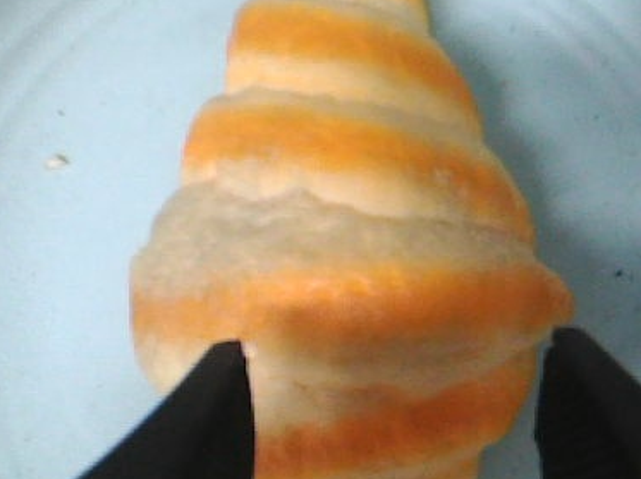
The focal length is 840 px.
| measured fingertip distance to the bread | 37 millimetres. |
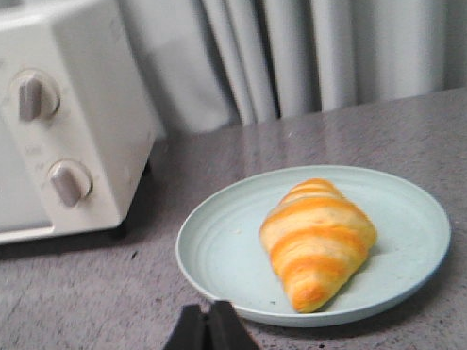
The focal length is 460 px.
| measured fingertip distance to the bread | 210 millimetres. |
